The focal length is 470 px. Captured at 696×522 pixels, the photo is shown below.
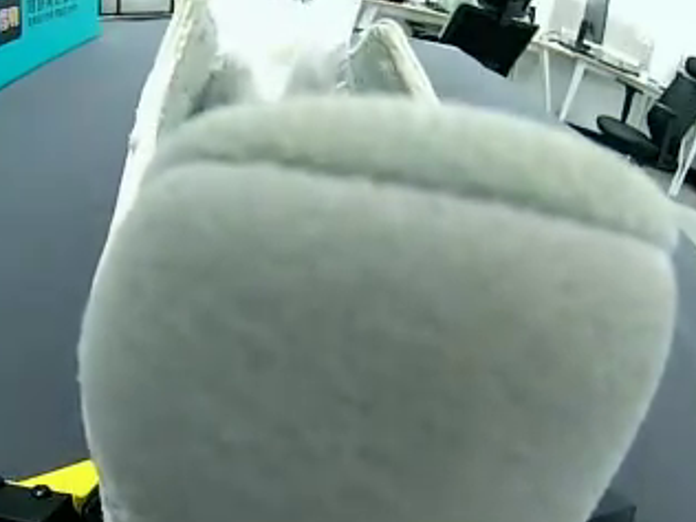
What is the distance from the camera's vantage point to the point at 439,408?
0.04 meters

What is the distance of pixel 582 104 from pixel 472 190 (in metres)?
3.79

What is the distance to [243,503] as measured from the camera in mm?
45

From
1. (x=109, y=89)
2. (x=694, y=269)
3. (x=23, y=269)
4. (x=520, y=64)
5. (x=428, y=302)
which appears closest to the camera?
(x=428, y=302)

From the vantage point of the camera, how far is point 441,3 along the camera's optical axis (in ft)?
8.25

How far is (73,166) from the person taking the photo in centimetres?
25.4

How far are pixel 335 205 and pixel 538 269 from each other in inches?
0.83

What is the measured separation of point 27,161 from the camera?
0.827 ft

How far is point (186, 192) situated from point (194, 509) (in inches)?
1.40

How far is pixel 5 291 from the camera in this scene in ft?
0.53

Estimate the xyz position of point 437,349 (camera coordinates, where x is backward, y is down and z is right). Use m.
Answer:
(-0.043, 0.008, 0.009)

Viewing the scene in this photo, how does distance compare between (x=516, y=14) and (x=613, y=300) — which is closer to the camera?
(x=613, y=300)

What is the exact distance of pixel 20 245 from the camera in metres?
0.19

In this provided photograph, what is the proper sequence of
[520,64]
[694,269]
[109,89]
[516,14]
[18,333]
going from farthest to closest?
[520,64] > [516,14] > [109,89] > [694,269] > [18,333]

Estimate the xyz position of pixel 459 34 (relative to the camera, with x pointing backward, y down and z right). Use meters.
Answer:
(-2.066, -1.118, 0.570)

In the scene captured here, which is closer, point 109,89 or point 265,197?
point 265,197

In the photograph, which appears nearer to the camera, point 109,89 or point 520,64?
point 109,89

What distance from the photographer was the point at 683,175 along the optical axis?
3.01 m

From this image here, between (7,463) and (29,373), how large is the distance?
38mm

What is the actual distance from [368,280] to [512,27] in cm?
236.3

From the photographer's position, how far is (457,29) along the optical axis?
6.714ft

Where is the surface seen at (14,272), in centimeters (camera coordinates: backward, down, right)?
(-17.1, 0.3, -15.0)
